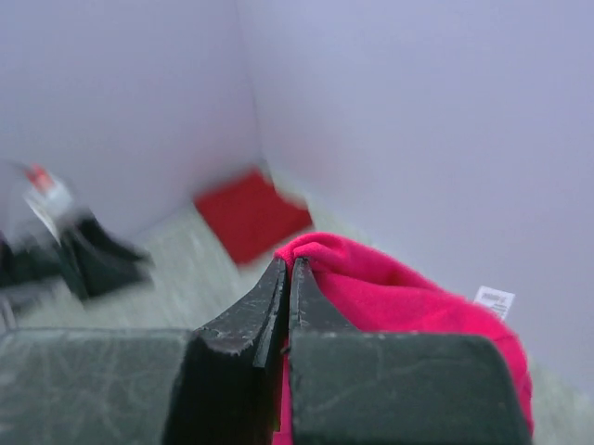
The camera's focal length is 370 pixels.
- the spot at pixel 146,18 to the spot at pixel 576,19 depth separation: 33.2 centimeters.
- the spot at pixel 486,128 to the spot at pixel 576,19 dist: 15.6 centimeters.
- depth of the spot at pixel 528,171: 49.2 centimeters.
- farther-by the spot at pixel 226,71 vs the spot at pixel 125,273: 40.7 centimeters.
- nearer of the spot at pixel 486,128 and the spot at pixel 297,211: The spot at pixel 486,128.
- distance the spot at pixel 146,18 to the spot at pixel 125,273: 52.3 centimeters.
